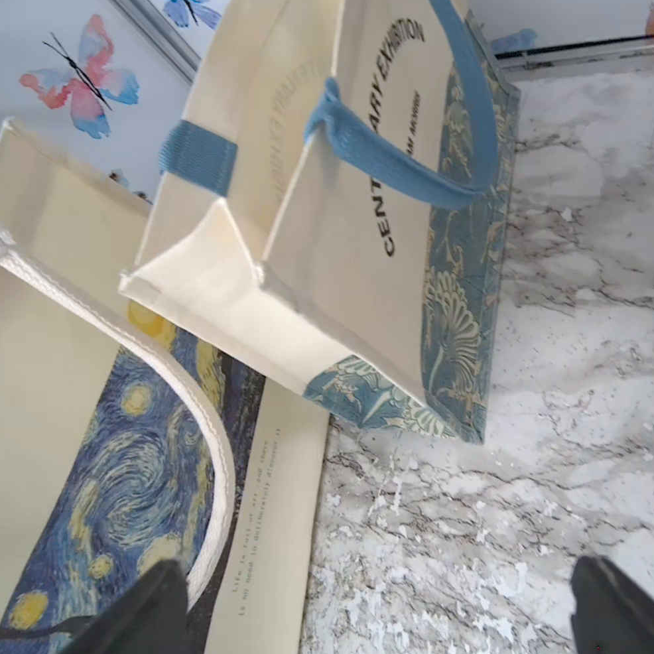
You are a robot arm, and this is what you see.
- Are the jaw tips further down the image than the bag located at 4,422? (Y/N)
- Y.
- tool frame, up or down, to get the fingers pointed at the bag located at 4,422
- Move down.
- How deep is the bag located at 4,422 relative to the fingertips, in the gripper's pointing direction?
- 111 mm more.
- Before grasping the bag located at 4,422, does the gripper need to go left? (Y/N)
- Y
